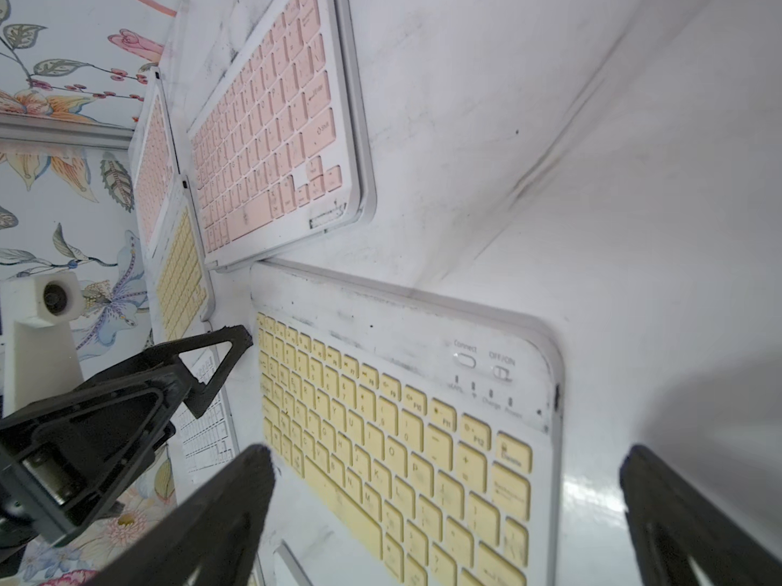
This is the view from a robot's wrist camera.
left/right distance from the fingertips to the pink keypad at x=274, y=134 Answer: Should be 102mm to the left.
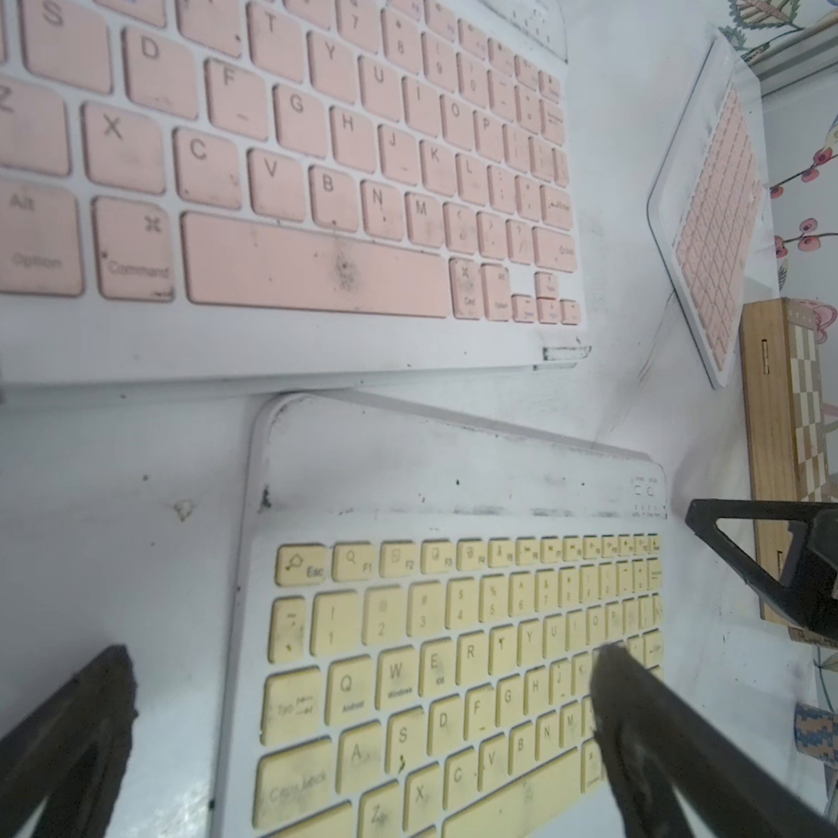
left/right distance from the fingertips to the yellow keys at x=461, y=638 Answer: Should be 31mm to the right.
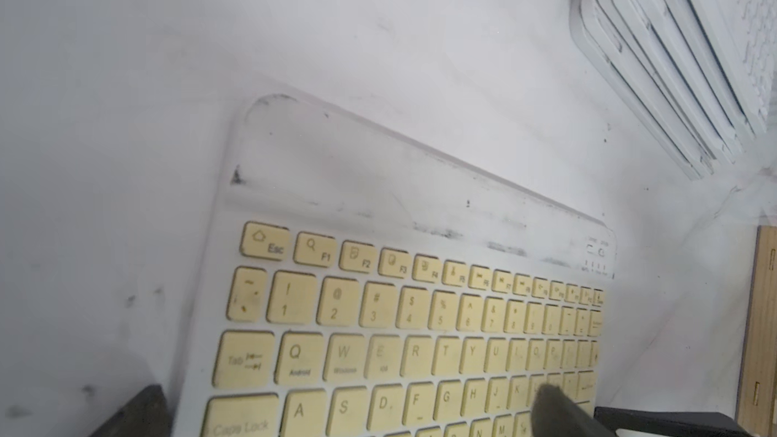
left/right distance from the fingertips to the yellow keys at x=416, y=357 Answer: Should be 24mm to the right.
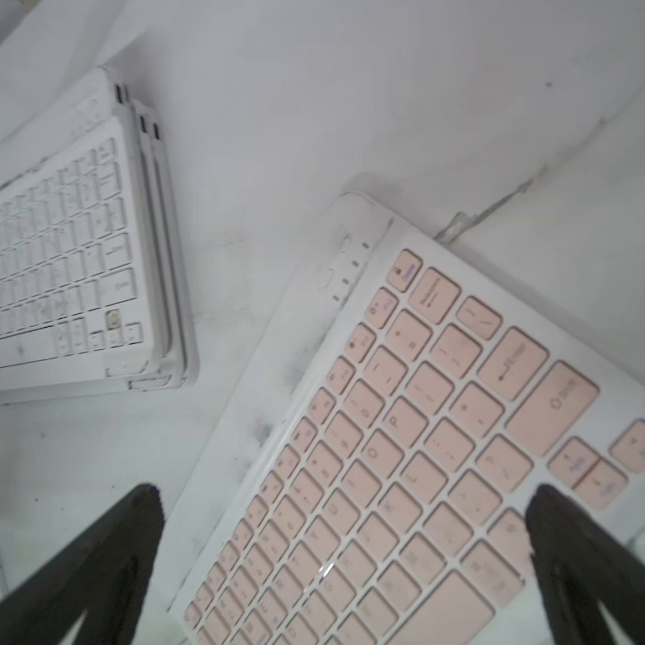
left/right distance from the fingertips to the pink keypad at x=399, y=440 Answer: Should be 22mm to the right.
